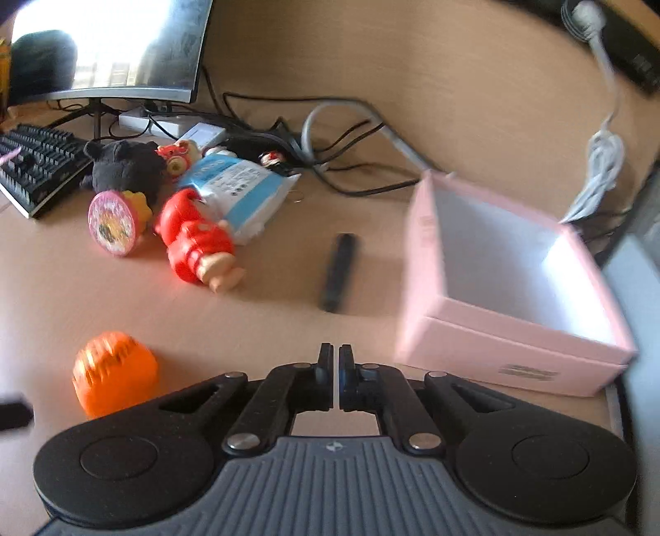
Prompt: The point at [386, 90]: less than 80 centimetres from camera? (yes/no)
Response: yes

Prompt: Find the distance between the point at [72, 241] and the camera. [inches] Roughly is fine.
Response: It's roughly 9 inches from the lens.

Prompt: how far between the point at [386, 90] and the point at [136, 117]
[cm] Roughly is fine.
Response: Around 41 centimetres, point to point.

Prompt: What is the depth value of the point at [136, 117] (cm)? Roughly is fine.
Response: It's about 39 centimetres away.

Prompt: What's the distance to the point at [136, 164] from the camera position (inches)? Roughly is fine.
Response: I'd estimate 9 inches.

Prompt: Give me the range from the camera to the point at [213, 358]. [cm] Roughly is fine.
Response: 18 centimetres from the camera.

